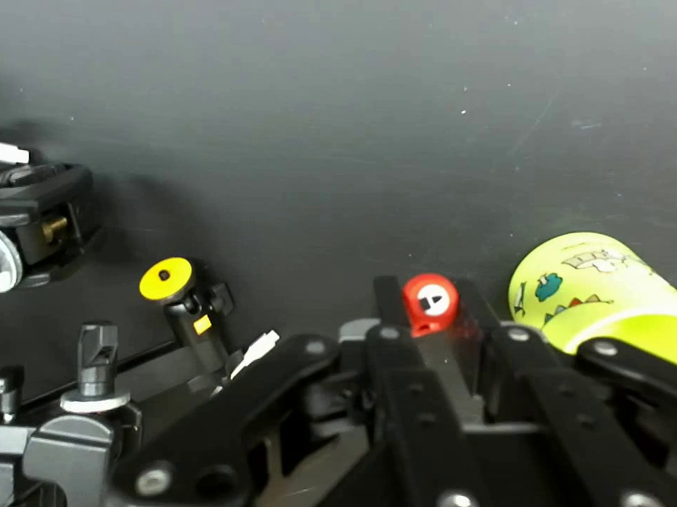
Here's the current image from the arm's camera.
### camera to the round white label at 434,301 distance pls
0.162 meters

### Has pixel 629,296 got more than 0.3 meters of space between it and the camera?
No

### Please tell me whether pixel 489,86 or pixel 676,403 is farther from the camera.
Pixel 489,86

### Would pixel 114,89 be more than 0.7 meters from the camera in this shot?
No

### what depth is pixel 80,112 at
0.317 meters

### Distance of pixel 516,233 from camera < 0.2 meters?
No

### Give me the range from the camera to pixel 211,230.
0.345 meters

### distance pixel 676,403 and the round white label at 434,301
0.071 meters

